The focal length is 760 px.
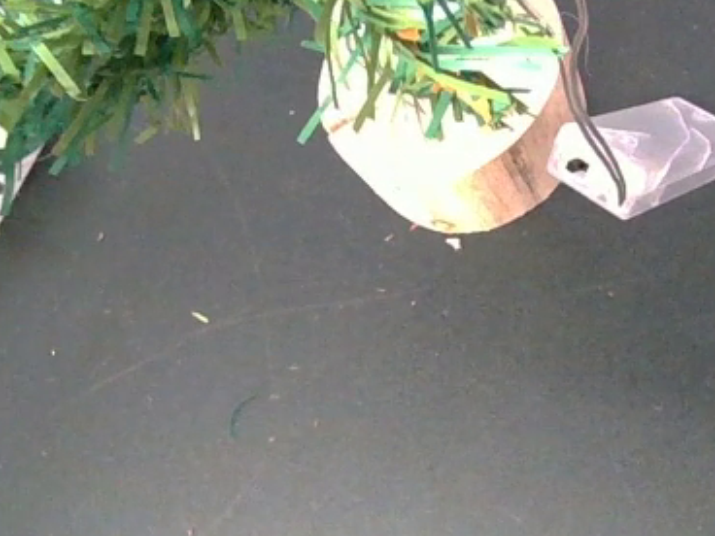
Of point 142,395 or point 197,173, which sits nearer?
point 142,395

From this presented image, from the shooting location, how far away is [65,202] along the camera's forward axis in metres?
0.418

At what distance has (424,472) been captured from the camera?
0.286 m

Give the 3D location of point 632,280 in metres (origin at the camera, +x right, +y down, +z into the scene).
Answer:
(0.102, 0.005, 0.275)

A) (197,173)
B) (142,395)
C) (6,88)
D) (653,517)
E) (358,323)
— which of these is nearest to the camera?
(6,88)

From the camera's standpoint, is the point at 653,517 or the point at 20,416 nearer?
the point at 653,517

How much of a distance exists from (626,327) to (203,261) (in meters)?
0.196

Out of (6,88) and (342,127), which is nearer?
(6,88)

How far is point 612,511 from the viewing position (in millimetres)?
252

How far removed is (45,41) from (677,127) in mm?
198

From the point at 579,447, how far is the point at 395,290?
0.099m

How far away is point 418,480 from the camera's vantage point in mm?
286

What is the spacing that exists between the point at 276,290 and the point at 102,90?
182 millimetres

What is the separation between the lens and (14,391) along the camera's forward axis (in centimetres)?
39.3

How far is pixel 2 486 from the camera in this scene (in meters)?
0.377

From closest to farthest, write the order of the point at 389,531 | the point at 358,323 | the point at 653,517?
the point at 653,517, the point at 389,531, the point at 358,323

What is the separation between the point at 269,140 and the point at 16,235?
0.518ft

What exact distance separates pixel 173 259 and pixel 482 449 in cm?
17.9

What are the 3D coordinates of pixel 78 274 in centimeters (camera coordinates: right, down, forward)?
(-14.0, 0.4, 39.8)

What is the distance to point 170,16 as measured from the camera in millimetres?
145

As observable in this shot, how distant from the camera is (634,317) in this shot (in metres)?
0.270

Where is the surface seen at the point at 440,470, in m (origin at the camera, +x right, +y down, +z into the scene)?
(0.032, 0.077, 0.284)

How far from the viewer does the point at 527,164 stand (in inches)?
10.78
